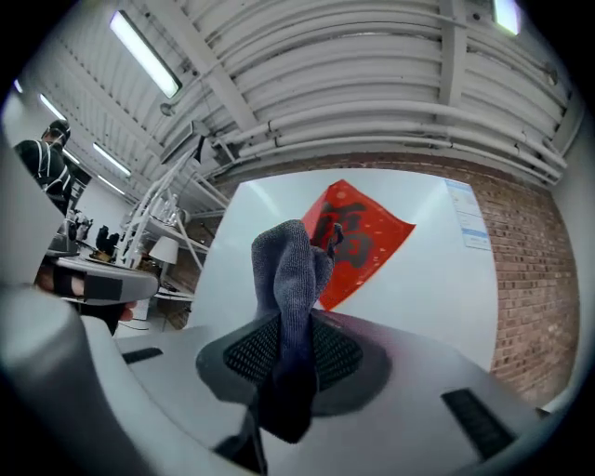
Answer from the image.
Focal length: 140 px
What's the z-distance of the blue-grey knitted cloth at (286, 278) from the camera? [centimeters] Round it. 10 cm
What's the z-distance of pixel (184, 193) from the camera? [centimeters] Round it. 107 cm
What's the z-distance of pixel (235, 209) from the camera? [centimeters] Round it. 30 cm
